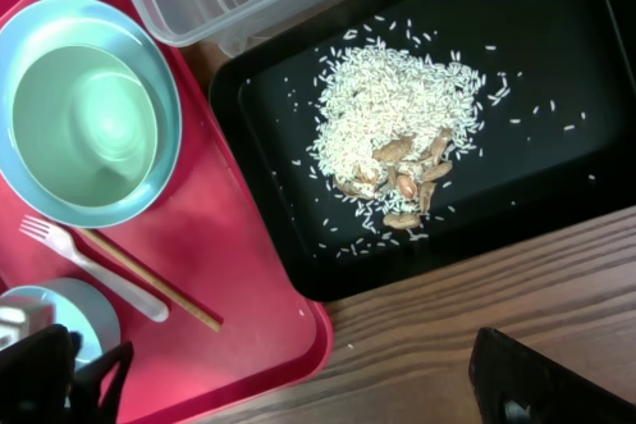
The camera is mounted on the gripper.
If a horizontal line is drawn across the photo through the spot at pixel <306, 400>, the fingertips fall above it.
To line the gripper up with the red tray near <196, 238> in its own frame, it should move 0.066 m left and 0.114 m down.
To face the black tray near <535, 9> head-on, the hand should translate 0.172 m right and 0.069 m up.
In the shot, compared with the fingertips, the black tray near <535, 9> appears higher.
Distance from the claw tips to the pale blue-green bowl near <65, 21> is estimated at 0.332 m.
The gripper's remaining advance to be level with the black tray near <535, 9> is 0.225 m.
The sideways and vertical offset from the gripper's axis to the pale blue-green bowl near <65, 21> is 0.165 m left and 0.060 m up.
